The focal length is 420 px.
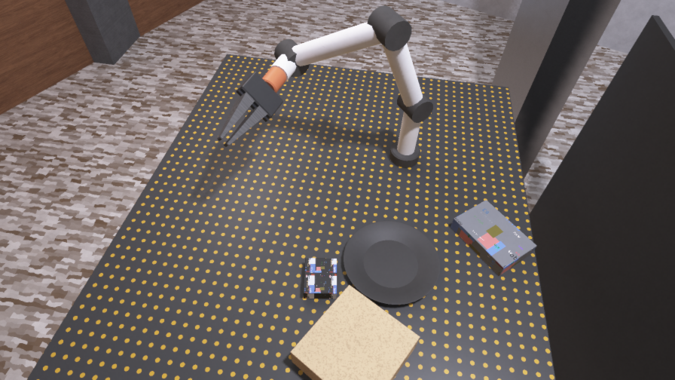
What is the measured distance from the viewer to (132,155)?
2.312 metres

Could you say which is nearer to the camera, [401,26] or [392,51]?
[401,26]

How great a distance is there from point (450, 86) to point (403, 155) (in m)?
0.439

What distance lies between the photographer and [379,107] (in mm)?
1397

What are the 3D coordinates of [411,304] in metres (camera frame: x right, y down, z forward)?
(0.167, 0.256, 0.948)

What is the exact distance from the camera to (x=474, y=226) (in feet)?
3.424

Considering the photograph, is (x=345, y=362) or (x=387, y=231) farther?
(x=387, y=231)

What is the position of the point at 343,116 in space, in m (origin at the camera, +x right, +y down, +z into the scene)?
(0.018, -0.237, 1.362)

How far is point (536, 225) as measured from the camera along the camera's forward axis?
1.887m

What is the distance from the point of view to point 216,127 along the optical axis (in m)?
1.314

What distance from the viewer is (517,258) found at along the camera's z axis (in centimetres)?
98.8

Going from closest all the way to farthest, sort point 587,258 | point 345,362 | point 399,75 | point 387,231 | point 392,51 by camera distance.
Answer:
point 345,362 < point 392,51 < point 399,75 < point 387,231 < point 587,258

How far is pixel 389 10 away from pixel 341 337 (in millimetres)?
669

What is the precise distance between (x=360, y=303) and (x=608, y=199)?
37.35 inches

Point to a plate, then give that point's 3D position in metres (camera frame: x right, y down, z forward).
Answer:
(392,262), at (0.131, 0.174, 1.011)

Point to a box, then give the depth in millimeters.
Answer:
(320, 278), 953 millimeters

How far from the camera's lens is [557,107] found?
5.675 ft

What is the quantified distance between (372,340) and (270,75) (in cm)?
62.2

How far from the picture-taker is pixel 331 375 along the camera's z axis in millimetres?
790
